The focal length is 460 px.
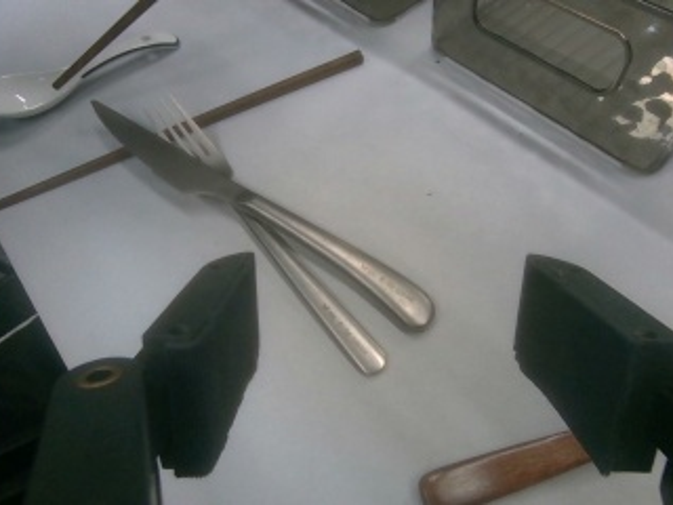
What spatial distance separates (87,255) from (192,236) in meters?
0.06

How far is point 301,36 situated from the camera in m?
0.31

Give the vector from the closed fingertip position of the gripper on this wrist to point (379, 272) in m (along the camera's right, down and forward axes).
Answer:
(0.009, 0.001, 0.100)

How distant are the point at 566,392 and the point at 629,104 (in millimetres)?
173

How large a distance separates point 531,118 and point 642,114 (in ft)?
0.19

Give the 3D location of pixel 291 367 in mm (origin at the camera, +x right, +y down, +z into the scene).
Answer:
(-20, 50, 200)

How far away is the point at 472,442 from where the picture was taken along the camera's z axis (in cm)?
17.6

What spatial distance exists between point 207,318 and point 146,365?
0.01 m

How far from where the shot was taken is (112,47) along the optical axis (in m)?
0.33

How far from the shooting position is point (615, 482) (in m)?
0.16

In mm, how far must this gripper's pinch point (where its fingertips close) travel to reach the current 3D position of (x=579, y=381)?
48

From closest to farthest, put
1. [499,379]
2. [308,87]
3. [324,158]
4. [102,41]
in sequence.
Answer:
[499,379], [324,158], [308,87], [102,41]

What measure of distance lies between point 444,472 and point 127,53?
0.32 meters

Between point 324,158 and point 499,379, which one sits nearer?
point 499,379

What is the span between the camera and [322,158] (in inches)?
10.05

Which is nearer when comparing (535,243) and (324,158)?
(535,243)

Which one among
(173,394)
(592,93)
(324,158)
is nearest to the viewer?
(173,394)

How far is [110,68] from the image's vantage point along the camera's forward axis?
0.32 meters

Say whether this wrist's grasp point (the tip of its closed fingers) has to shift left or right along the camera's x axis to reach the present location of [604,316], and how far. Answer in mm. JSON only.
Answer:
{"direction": "right", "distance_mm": 32}

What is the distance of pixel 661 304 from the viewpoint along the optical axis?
7.51 inches

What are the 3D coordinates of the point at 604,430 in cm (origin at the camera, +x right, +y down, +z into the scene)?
(4.4, 2.9, 7.3)

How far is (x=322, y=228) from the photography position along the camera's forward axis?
23.4cm

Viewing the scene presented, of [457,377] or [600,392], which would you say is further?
[457,377]

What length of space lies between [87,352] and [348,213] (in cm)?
14.3

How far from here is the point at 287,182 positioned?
0.822ft

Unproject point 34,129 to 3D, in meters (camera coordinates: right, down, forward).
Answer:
(-0.197, -0.080, 0.300)

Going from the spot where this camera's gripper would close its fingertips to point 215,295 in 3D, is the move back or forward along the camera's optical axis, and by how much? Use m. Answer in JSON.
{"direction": "back", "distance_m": 0.028}
